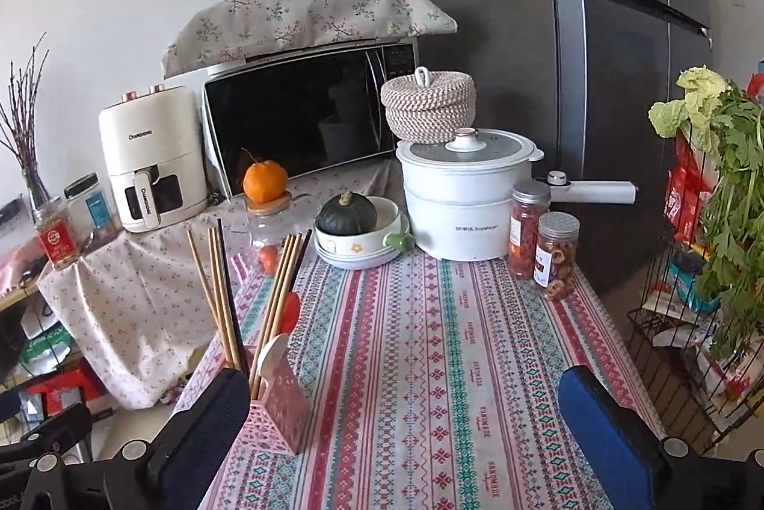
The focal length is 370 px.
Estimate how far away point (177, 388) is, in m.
0.75
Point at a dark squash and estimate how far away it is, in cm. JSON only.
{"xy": [348, 214], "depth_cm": 60.1}
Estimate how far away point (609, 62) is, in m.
0.57
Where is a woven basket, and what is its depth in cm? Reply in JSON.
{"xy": [428, 105], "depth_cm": 54.7}
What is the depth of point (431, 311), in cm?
52.5
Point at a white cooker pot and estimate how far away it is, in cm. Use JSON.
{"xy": [458, 184], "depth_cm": 52.4}
